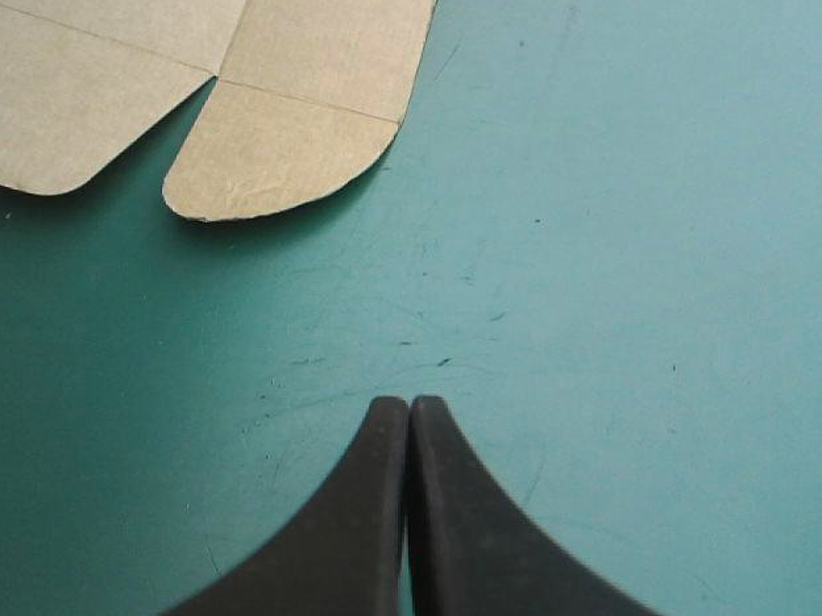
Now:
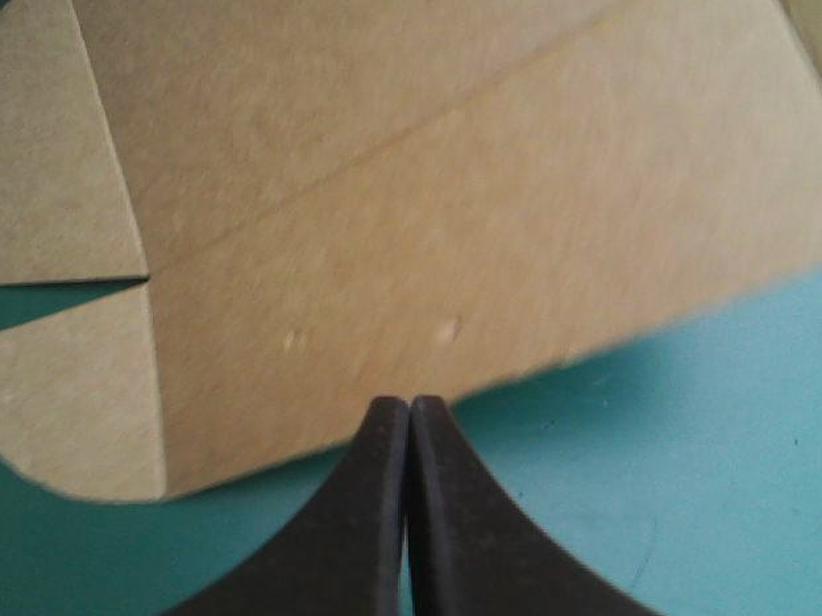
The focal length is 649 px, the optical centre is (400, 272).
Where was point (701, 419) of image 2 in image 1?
[587, 350]
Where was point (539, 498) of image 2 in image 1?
hidden
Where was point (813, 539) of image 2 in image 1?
[688, 456]
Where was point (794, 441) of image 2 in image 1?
[672, 367]
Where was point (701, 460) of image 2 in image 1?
[586, 388]
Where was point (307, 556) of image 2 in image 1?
on the gripper
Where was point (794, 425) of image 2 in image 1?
[672, 352]
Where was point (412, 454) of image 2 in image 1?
on the gripper
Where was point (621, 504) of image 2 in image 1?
[512, 435]
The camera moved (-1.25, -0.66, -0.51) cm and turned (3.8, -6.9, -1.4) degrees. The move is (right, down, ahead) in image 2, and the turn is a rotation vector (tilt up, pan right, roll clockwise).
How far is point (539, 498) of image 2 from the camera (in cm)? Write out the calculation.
In image 1: hidden, so can't triangulate
Depth ≈ 27.3 cm
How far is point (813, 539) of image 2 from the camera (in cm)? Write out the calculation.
In image 1: (688, 456)
Lens distortion: small
Without the rotation = (688, 456) rotated by (-3.8, 6.9, 1.4) degrees = (790, 526)
Parallax in x = 790 − 813 = -23 px
Pixels from centre = 790 − 400 = 390 px
Depth = (focal length × move right − pixels from centre × move ahead) / parallax = (649 × (-1.25) − 390 × (-0.51)) / (-23) = (-811.25 − (-198.9)) / (-23) = -612.35 / (-23) = 26.6 cm
